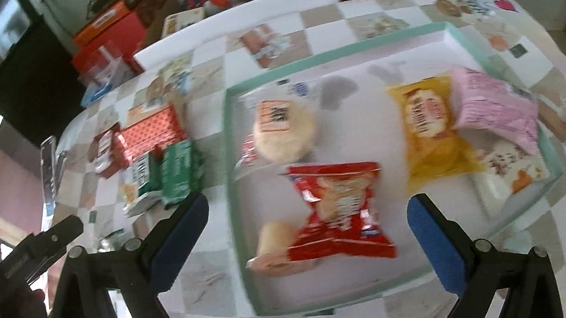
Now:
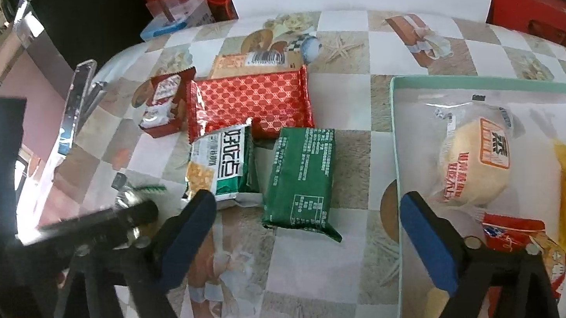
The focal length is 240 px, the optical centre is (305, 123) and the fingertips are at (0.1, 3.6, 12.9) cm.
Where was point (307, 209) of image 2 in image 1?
[181, 190]
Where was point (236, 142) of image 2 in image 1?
[144, 164]
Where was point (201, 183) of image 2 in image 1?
[131, 194]
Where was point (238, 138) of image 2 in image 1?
[145, 160]
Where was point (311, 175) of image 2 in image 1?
[181, 170]
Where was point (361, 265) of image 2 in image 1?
[225, 221]
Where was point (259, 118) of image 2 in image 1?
[157, 144]
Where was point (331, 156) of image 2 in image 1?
[191, 155]
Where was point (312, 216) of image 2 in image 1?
[184, 194]
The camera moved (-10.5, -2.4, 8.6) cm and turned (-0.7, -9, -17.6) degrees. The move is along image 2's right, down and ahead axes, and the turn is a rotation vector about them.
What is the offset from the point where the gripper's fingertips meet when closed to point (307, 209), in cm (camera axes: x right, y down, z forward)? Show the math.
Same point in image 1: (181, 190)
Lens distortion: too large to triangulate
Depth ≈ 14.1 cm
Right of the camera = (x - centre x) · depth / focal length = (307 - 305) · 14.1 / 240 = 0.1 cm
Down from the camera = (y - centre y) · depth / focal length = (209 - 123) · 14.1 / 240 = 5.1 cm
From the fingertips = (right, down, depth) - fingertips = (0.1, 5.1, 14.1) - (0.1, 3.6, 12.9) = (0.0, 1.5, 1.2) cm
Would closing now pinch that exact spot? no
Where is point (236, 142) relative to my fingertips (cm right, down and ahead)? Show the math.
Same point in image 1: (144, 164)
Lens distortion: too large to triangulate
Depth ≈ 17.6 cm
Right of the camera = (x - centre x) · depth / focal length = (236 - 305) · 17.6 / 240 = -5.1 cm
Down from the camera = (y - centre y) · depth / focal length = (142 - 123) · 17.6 / 240 = 1.4 cm
From the fingertips = (right, down, depth) - fingertips = (-5.1, 1.4, 17.6) - (0.1, 3.6, 12.9) = (-5.2, -2.2, 4.7) cm
Would closing now pinch that exact spot? no
